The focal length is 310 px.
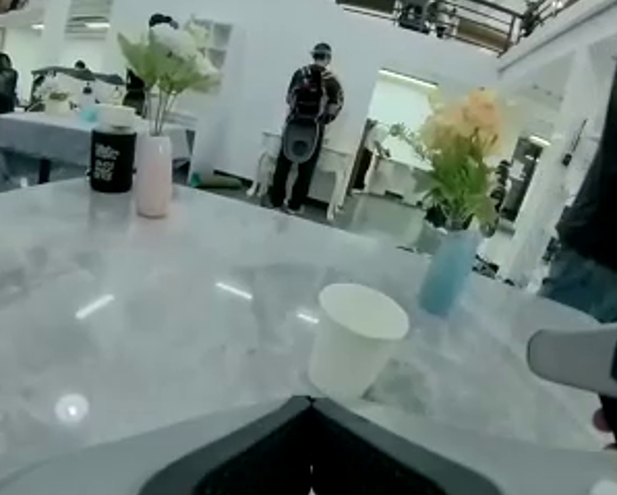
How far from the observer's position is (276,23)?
3.097m

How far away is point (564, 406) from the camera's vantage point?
0.268 metres

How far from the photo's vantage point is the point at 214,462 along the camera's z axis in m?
0.064

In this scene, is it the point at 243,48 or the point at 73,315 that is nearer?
the point at 73,315

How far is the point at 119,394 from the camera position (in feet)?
0.604

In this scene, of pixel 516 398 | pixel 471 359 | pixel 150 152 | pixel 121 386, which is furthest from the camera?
pixel 150 152

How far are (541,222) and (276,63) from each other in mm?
3167

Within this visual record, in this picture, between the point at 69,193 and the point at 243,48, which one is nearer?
the point at 69,193

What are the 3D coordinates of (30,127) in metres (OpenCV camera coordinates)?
(-1.143, -0.489, 0.988)

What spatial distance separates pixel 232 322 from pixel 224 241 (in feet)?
0.621

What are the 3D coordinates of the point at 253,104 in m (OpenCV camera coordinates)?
(-0.630, -1.637, 3.368)

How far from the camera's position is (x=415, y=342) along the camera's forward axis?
332mm

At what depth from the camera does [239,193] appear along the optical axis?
3.388 metres

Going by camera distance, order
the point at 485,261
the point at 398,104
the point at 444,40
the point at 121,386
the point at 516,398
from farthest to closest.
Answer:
1. the point at 398,104
2. the point at 444,40
3. the point at 485,261
4. the point at 516,398
5. the point at 121,386

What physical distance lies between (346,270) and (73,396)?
1.231ft

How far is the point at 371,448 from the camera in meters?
0.073

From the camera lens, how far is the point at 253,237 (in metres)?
0.497

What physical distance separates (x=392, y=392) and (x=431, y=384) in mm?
48

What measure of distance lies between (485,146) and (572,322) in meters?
0.420

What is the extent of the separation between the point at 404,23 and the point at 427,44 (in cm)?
55.6

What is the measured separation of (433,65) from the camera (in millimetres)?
4145

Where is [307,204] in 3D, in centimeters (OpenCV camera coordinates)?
(-1.2, -49.7, 353.3)

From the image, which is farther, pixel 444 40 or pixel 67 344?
pixel 444 40
